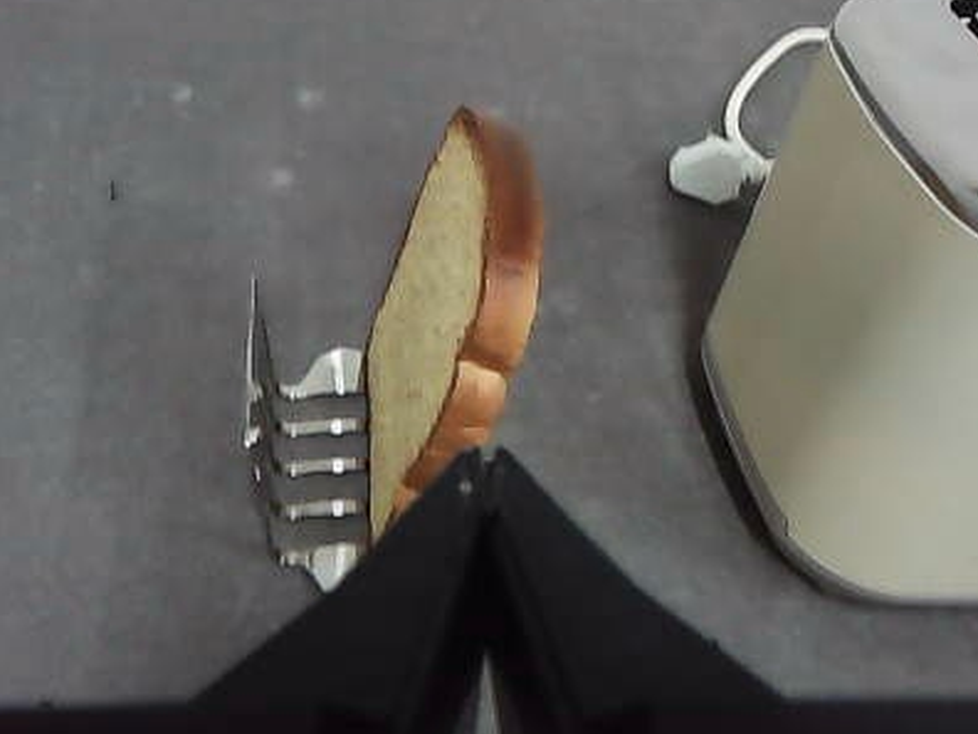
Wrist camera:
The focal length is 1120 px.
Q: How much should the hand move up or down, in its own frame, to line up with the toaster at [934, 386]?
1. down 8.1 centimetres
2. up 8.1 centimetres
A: 1
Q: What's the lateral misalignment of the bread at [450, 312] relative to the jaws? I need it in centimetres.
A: left 1.1 centimetres
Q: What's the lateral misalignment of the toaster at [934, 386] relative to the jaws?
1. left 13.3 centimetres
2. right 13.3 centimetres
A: 2
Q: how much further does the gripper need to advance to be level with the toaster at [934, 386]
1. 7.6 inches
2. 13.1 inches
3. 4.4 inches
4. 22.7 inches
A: 1
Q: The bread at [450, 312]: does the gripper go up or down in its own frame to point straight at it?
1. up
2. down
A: 2
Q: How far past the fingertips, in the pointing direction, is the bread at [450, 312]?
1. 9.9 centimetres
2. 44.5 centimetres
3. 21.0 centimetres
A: 3
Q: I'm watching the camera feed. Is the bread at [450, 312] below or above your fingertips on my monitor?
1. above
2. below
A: 1
